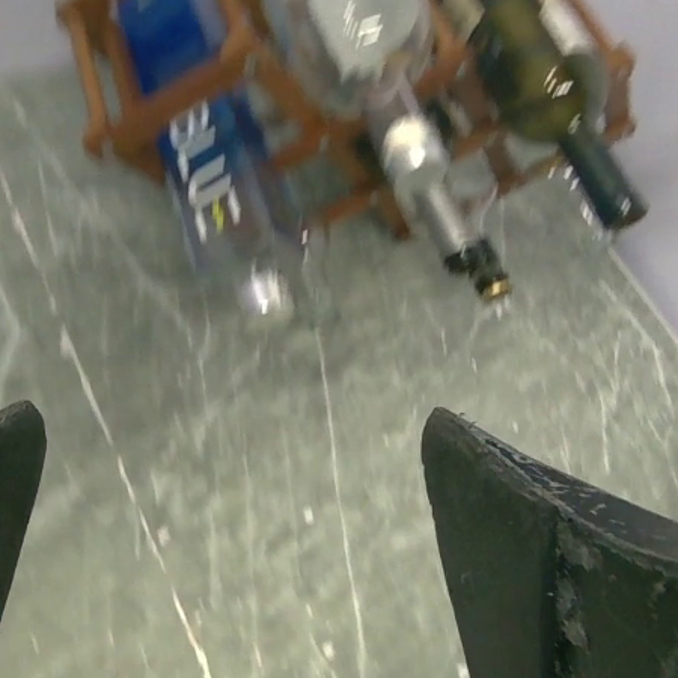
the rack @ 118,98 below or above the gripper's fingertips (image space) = above
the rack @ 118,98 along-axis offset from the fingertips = 12.6 inches
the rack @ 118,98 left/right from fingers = 3.6 inches to the left
